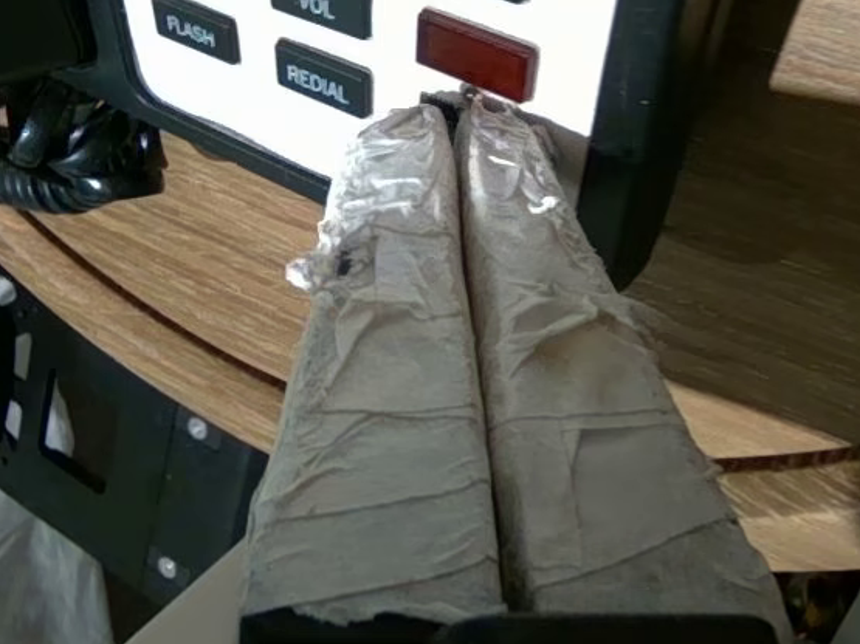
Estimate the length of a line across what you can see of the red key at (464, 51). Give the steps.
Real size: about 1.4 cm
Opposite edges: (419, 34), (535, 78)
Size in the image = sqrt((535 - 419)^2 + (78 - 34)^2) = 124 px
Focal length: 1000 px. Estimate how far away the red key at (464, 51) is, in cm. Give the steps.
Depth = focal length * real size / size in the image = 1000 * 1.4 / 124 = 11.3 cm
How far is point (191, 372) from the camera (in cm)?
24.1
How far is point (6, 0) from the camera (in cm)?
14.2
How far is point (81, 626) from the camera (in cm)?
107.5
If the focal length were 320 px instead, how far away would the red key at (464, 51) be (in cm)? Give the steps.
Depth = focal length * real size / size in the image = 320 * 1.4 / 124 = 3.6 cm
